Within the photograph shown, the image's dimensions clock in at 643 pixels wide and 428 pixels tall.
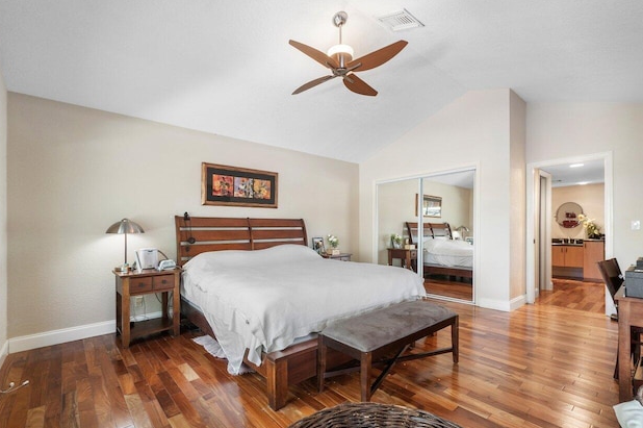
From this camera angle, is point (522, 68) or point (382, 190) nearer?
point (522, 68)

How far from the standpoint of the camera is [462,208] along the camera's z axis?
16.1ft

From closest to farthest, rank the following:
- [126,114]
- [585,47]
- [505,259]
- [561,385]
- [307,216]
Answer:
[561,385], [585,47], [126,114], [505,259], [307,216]

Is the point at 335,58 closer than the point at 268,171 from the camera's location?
Yes

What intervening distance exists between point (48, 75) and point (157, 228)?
180 cm

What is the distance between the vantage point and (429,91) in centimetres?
453

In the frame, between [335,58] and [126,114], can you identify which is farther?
[126,114]

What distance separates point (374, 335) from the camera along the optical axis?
207 centimetres

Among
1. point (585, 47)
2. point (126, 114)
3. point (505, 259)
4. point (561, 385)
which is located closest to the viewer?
point (561, 385)

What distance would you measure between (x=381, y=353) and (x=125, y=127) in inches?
143

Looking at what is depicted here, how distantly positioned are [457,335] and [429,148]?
11.1 feet

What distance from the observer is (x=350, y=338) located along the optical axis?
205 centimetres

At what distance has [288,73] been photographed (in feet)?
11.4

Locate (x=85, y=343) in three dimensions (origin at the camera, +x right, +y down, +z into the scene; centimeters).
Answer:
(-240, 131, 308)

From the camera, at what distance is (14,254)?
2871 millimetres

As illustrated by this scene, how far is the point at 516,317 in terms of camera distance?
402 cm

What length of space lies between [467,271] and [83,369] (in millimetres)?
5009

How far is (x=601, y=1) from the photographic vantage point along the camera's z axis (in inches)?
91.5

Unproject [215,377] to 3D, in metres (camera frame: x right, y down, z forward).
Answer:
(-0.83, 1.29, 2.40)

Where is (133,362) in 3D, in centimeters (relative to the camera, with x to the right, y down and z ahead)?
(-164, 130, 265)

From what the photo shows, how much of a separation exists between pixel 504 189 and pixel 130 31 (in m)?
4.68

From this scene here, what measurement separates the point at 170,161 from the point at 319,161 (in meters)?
2.60

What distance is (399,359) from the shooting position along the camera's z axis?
2.34 m
